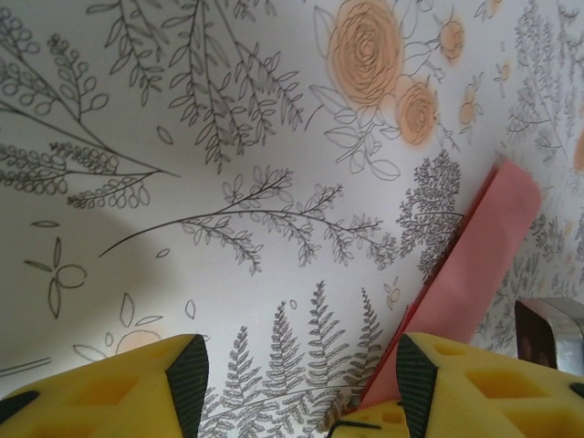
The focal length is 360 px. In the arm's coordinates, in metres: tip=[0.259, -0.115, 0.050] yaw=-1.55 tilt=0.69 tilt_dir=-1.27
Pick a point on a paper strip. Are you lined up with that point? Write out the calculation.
Paper strip: pixel (474, 260)
Spot straight below the gripper: (231, 296)
Offset right in the image: about 0.162 m
Offset up in the image: about -0.028 m (measured parallel to the ground, though from here the point appears above the landing spot)
Image right, in the arm's axes = (cos(yaw), sin(yaw)) = (cos(-1.55), sin(-1.55)) = (0.021, -1.000)
Image up, in the arm's axes = (-sin(yaw), cos(yaw)) = (1.000, 0.021)
Move = offset right * image right + offset up * image up = 0.162 * (0.021, -1.000) + (-0.028) * (1.000, 0.021) = (-0.025, -0.163) m
Target = tip + move = (0.259, -0.115) + (-0.025, -0.163) = (0.234, -0.278) m
Distance to move = sqrt((-0.025)^2 + (-0.163)^2) = 0.165 m
Lined up (within 0.02 m)? 0.165 >= 0.02, so no
